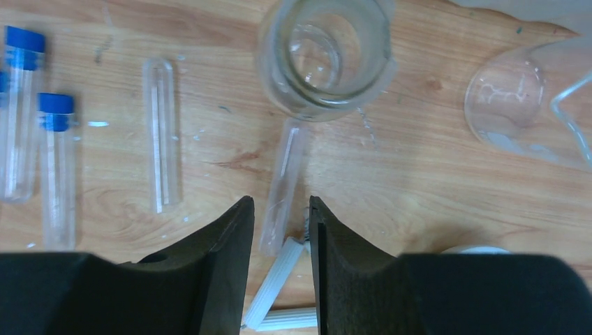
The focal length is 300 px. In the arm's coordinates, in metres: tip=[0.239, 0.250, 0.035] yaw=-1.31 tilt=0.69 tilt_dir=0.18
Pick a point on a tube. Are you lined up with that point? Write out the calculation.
Tube: pixel (286, 167)
Where the gripper would land if lowered vertically: (280, 194)
Offset right in the image ≈ 0.004 m
Offset up in the image ≈ 0.015 m
Image right, in the arm's axes = (cos(yaw), sin(yaw)) = (cos(-1.31), sin(-1.31)) = (0.258, -0.966)
Image up, in the arm's axes = (-sin(yaw), cos(yaw)) = (0.966, 0.258)
Move = offset right × image right + offset up × image up = 0.004 × (0.258, -0.966) + 0.015 × (0.966, 0.258) = (0.016, 0.000) m
Goal = tip + move = (0.239, 0.250) + (0.016, 0.000) = (0.255, 0.250) m
Length of the move = √(0.016² + 0.000²) = 0.016 m
Lined up (within 0.02 m)? 0.016 < 0.02, so yes
